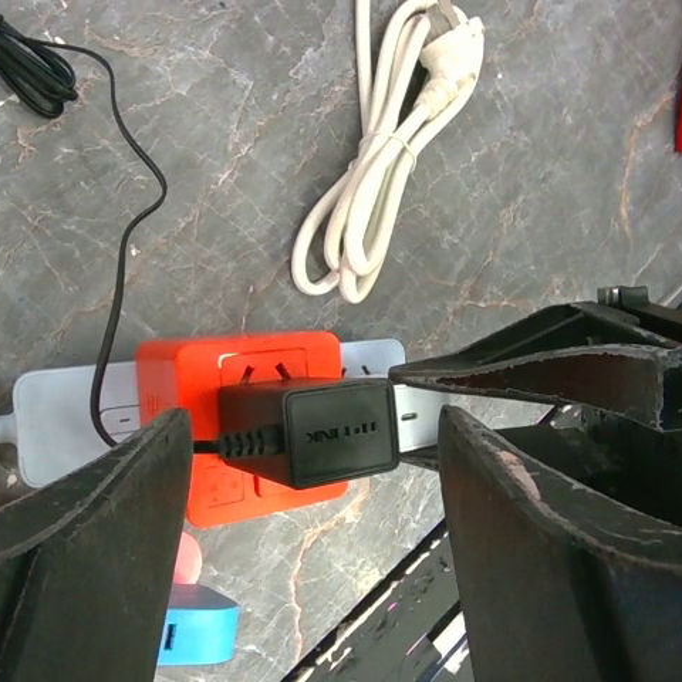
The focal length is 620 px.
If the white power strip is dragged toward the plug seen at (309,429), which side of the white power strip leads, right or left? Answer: right
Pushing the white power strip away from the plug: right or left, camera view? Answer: left
